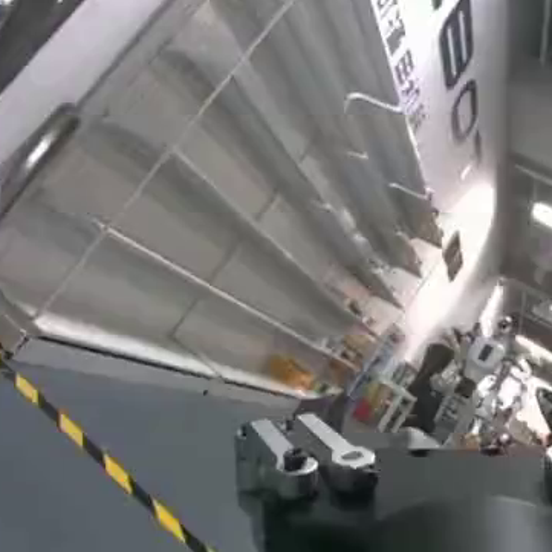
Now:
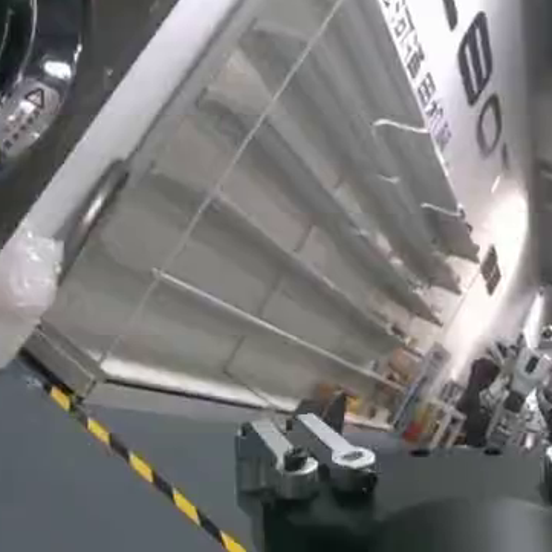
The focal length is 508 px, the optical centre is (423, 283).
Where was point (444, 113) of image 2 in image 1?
[420, 94]
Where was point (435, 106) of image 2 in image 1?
[411, 85]
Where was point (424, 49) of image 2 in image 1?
[405, 25]
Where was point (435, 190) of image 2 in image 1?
[404, 170]
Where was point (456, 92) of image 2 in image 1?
[434, 74]
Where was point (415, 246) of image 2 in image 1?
[379, 226]
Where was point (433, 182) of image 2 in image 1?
[403, 163]
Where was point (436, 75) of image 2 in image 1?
[416, 54]
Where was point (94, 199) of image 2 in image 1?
[37, 143]
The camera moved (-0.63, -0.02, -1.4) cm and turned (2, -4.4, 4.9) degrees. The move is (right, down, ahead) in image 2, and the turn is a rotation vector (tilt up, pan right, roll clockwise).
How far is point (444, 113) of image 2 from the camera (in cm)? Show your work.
Same point in image 1: (420, 94)
Lens distortion: small
With the camera's turn undone = (420, 94) rotated by (-2, 4.4, -4.9) degrees = (444, 113)
Shift in x = 444 - 444 = 0 px, too small to triangulate
Depth by eye: about 356.0 cm
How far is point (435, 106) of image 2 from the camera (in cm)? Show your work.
Same point in image 1: (411, 85)
Lens distortion: small
With the camera's turn undone = (411, 85) rotated by (-2, 4.4, -4.9) degrees = (434, 105)
Shift in x = 434 - 435 = -1 px, too small to triangulate
Depth by eye: about 339.6 cm
